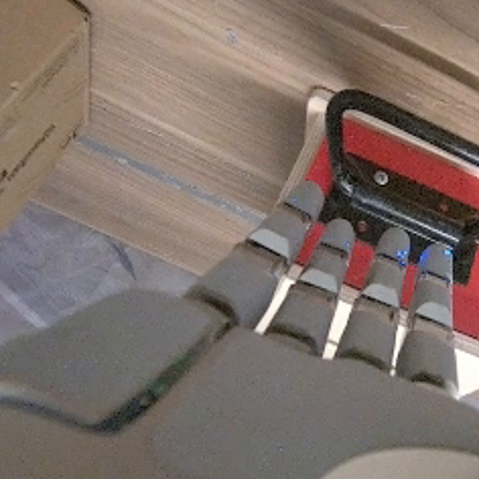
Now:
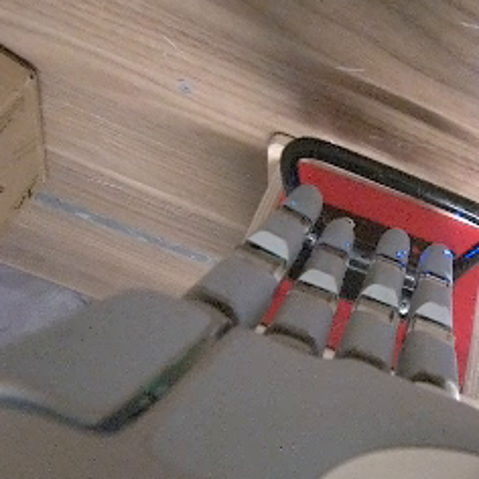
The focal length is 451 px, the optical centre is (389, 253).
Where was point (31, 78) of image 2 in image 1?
[85, 21]
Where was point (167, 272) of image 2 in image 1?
[195, 221]
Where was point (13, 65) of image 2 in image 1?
[69, 8]
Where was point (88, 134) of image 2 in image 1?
[133, 79]
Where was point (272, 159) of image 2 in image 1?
[311, 112]
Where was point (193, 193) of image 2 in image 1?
[230, 143]
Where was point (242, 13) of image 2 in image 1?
out of view
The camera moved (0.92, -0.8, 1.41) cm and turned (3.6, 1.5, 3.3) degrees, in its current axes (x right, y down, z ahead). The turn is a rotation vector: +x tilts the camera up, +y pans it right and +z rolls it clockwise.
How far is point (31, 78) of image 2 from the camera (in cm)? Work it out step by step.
Same point in image 1: (85, 21)
Lens distortion: small, but non-square pixels can throw off triangulation
Depth by eye ≈ 25.8 cm
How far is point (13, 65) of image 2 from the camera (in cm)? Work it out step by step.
Same point in image 1: (69, 8)
Lens distortion: small, but non-square pixels can throw off triangulation
Depth by eye ≈ 25.1 cm
